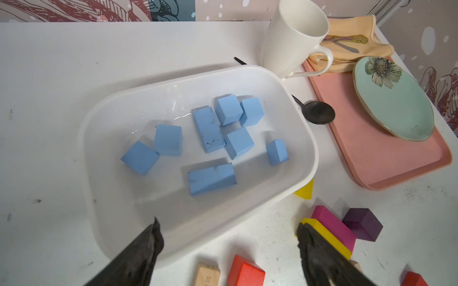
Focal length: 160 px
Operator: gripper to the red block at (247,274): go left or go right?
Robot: Right.
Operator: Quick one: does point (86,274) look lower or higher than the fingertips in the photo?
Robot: Lower.
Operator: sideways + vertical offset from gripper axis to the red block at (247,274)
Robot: Right 0.8 inches and down 4.3 inches.
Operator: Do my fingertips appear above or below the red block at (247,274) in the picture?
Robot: Above.
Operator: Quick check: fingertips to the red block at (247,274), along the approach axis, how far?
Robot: 1.2 inches.
